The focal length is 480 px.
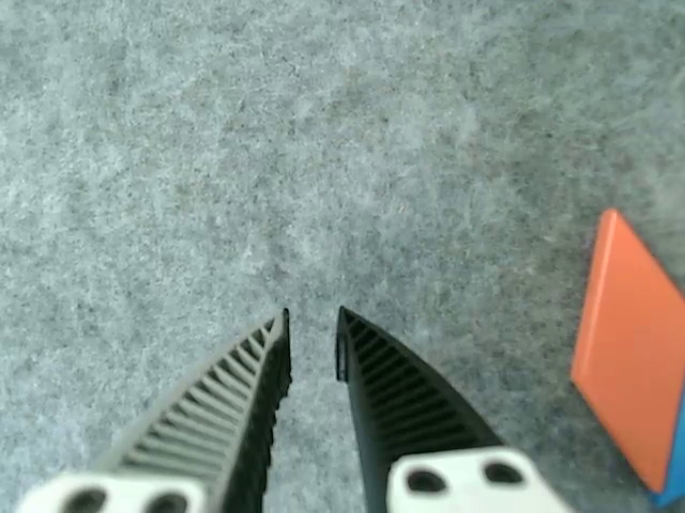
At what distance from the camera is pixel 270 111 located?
16.4 centimetres

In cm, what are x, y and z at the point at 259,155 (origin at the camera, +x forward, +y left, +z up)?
(16.4, 2.8, 3.5)

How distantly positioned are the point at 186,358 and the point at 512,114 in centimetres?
13.2

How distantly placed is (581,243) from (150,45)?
160mm

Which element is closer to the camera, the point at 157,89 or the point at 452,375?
the point at 452,375

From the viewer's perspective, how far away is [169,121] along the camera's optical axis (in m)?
0.171

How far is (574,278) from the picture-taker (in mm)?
143

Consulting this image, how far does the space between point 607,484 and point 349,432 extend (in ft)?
0.249

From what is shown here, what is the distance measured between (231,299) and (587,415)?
0.378 ft

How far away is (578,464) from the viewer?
14.1 cm

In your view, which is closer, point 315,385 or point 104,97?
point 315,385

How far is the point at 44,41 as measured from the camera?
7.22 inches

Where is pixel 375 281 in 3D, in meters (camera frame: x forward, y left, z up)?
(0.155, -0.011, -0.007)

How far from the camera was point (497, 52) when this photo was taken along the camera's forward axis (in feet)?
0.493

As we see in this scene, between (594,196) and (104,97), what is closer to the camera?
(594,196)

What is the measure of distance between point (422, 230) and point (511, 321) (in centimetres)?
3.8

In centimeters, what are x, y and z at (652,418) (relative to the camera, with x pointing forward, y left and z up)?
(12.8, -8.2, -4.2)

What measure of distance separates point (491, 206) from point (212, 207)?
0.092 meters

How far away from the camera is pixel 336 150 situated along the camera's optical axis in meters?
0.159

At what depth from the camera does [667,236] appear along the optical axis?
0.454 ft

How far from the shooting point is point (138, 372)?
16.9cm
